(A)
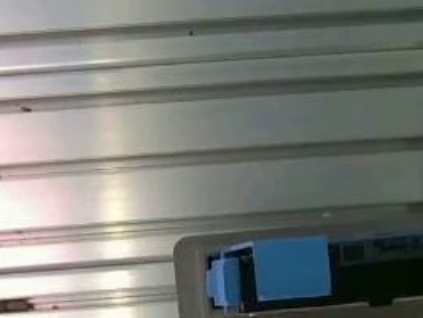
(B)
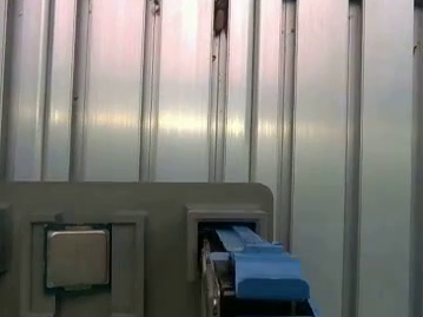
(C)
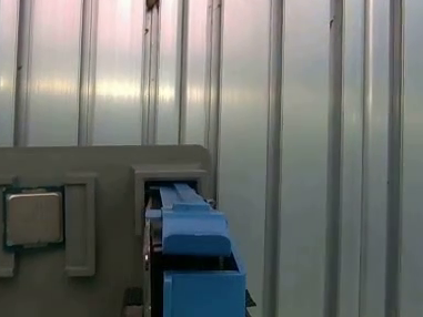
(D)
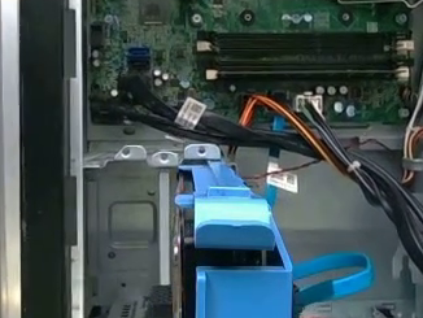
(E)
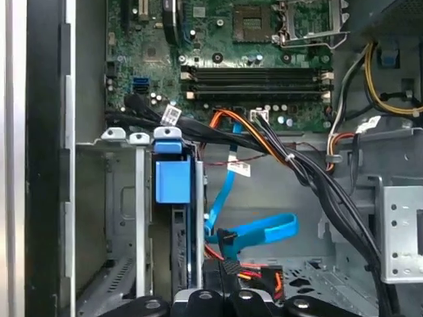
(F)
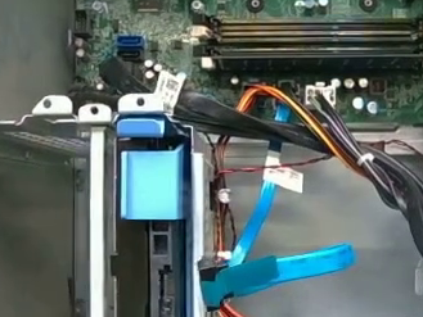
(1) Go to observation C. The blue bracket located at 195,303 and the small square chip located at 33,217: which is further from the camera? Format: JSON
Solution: {"value": "small square chip"}
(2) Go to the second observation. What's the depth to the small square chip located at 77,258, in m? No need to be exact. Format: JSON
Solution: {"value_m": 0.25}
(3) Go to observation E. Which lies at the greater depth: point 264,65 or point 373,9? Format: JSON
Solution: {"value": "point 264,65"}
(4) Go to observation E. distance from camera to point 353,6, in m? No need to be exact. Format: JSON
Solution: {"value_m": 0.32}
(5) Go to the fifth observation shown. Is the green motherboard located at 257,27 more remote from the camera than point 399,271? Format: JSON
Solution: {"value": true}
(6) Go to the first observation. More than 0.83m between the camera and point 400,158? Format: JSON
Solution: {"value": false}
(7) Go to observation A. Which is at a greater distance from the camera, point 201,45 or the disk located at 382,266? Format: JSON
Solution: {"value": "point 201,45"}
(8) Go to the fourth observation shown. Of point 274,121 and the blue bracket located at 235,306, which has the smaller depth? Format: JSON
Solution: {"value": "blue bracket located at 235,306"}
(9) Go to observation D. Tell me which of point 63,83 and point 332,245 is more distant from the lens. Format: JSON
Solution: {"value": "point 332,245"}
